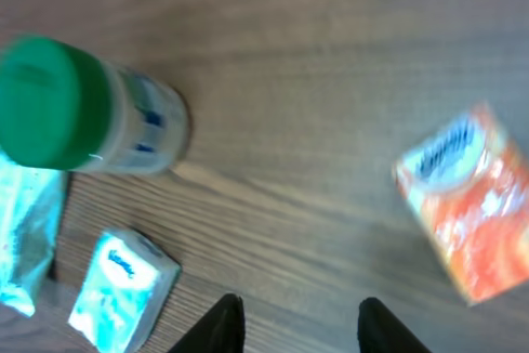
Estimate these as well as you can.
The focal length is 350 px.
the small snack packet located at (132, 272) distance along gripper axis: 4 inches
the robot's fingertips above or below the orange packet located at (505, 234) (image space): Below
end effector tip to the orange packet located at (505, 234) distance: 4 inches
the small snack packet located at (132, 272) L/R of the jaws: Left
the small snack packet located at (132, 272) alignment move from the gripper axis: 4 inches left, then 3 inches down
